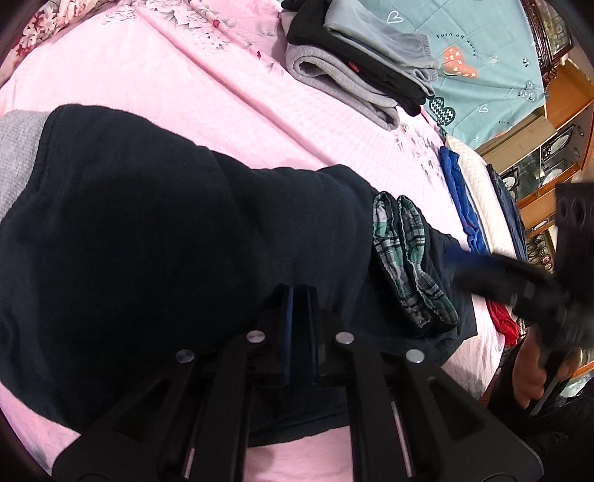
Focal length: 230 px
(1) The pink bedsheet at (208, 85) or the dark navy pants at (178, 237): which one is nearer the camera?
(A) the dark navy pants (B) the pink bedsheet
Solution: (A)
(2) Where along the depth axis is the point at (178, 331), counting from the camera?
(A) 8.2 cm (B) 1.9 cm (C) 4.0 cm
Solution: (A)
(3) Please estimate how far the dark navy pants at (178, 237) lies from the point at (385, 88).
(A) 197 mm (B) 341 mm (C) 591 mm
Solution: (B)
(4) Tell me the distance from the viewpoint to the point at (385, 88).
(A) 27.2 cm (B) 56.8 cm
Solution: (A)
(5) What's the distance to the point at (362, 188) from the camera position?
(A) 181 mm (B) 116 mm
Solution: (A)
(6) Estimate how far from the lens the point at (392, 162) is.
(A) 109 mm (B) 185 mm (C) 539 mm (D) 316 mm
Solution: (D)
